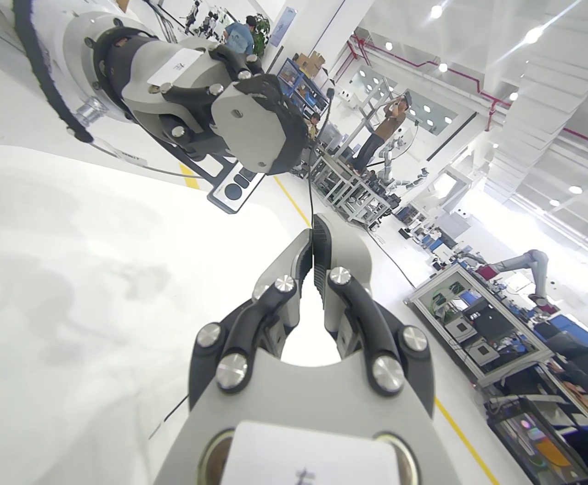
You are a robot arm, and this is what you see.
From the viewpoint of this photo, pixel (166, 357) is 0.265 metres away.
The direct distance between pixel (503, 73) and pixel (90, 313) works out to 6.500 metres.
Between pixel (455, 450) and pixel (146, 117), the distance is 2.462 metres.
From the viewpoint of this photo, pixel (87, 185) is 0.361 metres away.
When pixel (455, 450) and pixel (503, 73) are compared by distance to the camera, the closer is pixel (455, 450).
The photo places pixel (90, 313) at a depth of 0.247 metres.
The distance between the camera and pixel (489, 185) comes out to 5.886 metres.
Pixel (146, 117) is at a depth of 0.139 metres.
